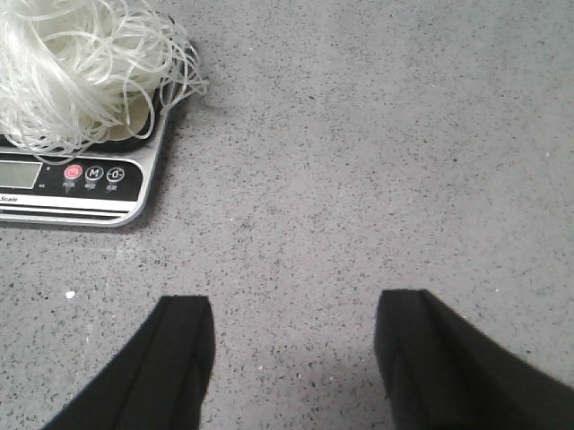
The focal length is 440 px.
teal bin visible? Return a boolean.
False
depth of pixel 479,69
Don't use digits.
Forty centimetres
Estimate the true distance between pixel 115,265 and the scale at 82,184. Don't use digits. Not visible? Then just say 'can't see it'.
Six centimetres
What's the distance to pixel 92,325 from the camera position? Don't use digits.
Twenty-seven centimetres
